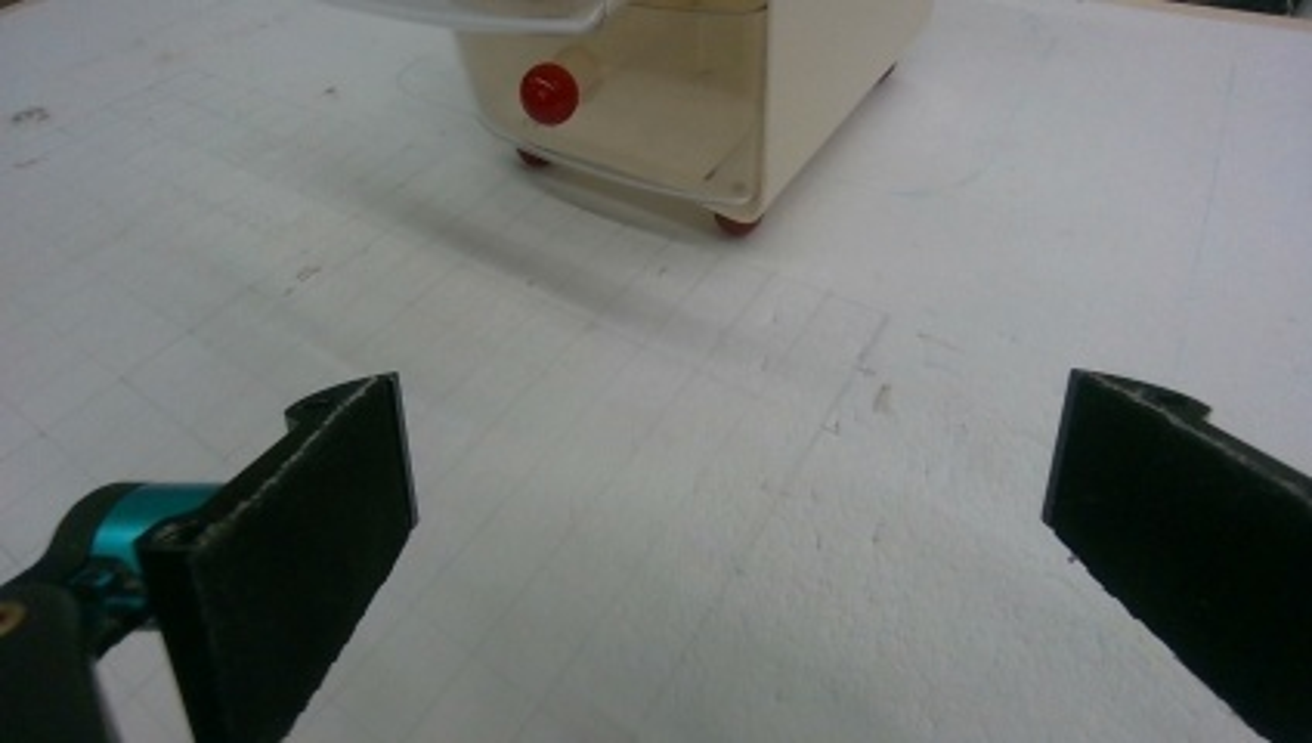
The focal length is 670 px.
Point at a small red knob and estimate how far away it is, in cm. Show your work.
Pixel: (549, 85)
Edge pixels: (527, 72), (571, 116)
Apparent size = sqrt((571 - 527)^2 + (116 - 72)^2) = 62 px
Actual size: about 1.7 cm
Depth = focal length * actual size / apparent size = 670 * 1.7 / 62 = 18.4 cm
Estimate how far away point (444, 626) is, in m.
0.152
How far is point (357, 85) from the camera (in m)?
0.333
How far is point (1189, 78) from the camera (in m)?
0.282
